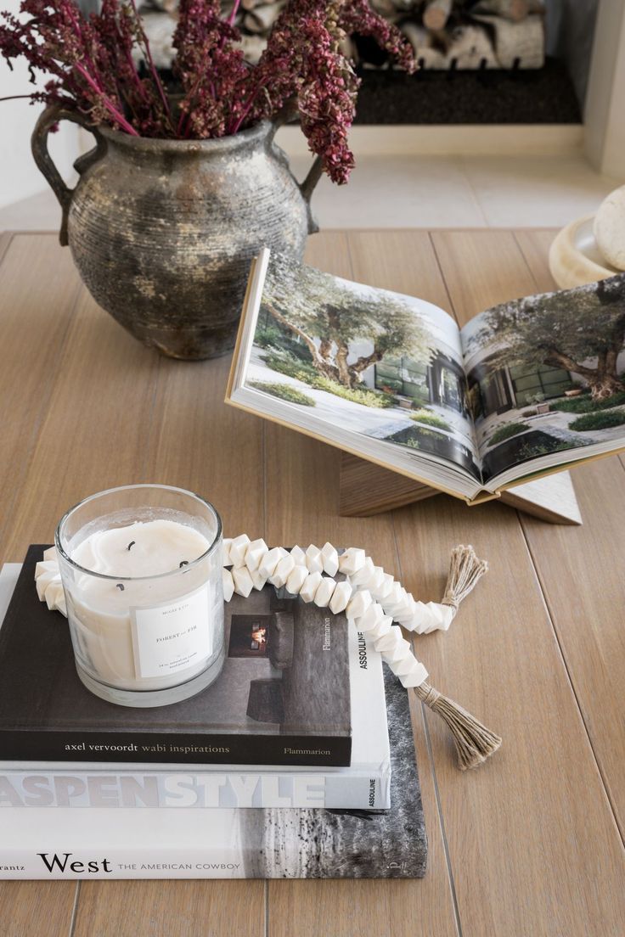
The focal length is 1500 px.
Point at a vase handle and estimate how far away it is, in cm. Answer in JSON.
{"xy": [47, 159], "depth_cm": 147.5}
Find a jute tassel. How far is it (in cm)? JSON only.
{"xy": [461, 728], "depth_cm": 107.3}
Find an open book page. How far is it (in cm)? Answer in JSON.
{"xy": [361, 369], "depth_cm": 132.4}
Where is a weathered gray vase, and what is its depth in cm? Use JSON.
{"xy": [178, 227], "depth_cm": 140.1}
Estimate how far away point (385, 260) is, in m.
1.718
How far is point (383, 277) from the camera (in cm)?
167.6
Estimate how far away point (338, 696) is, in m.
1.005
